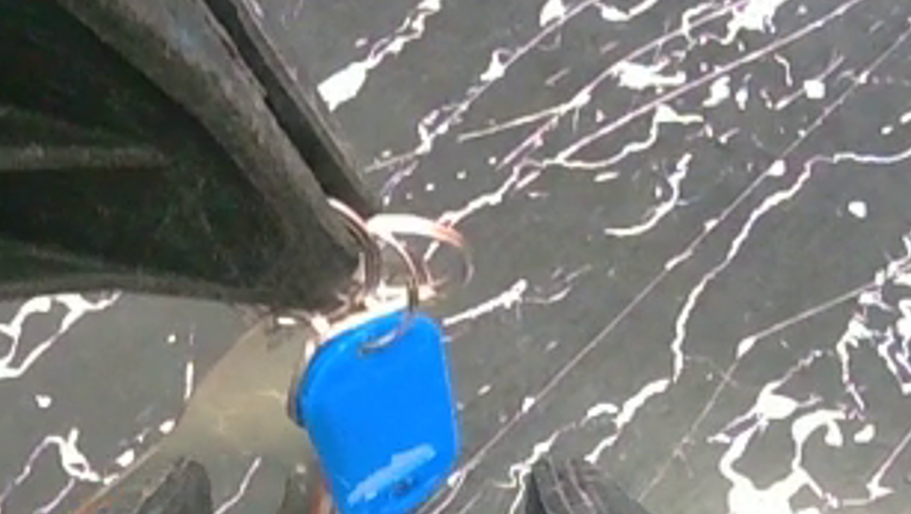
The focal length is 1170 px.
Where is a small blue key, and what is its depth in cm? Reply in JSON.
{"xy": [378, 411], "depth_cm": 16.3}
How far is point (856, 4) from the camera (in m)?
0.390
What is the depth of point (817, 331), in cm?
32.4
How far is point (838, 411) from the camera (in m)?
0.311
